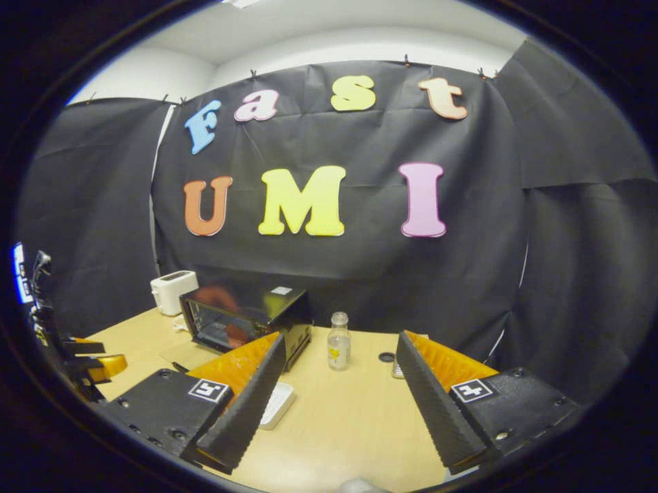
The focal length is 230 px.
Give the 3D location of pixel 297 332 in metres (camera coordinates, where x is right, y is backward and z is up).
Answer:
(-0.088, -0.562, -0.269)

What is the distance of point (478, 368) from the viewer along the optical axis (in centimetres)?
7.5

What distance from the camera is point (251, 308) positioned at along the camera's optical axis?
50.9cm

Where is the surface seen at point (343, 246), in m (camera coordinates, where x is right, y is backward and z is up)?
(0.052, -0.807, -0.001)

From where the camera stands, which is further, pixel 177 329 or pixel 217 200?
pixel 217 200

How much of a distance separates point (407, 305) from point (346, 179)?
22.95 inches

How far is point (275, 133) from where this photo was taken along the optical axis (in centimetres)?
81.0

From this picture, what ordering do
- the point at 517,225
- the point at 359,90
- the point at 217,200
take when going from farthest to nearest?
the point at 217,200
the point at 359,90
the point at 517,225

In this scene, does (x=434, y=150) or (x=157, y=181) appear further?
(x=157, y=181)

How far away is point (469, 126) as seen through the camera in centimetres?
60.0

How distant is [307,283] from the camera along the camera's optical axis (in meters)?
0.86

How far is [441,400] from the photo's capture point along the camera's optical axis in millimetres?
58

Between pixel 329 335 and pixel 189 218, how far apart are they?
96.0 centimetres

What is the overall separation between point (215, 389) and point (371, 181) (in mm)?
799

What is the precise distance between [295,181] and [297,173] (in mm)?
40

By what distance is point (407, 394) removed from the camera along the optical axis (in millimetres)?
378

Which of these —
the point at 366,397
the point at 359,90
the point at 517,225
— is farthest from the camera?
the point at 359,90

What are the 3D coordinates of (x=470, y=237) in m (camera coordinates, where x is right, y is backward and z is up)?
(0.508, -0.672, 0.039)

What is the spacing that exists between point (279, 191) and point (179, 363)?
78.6 cm

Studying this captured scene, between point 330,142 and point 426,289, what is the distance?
745 mm

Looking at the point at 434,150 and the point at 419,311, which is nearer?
the point at 434,150

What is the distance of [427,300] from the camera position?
74.4cm

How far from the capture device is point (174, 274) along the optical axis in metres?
0.86
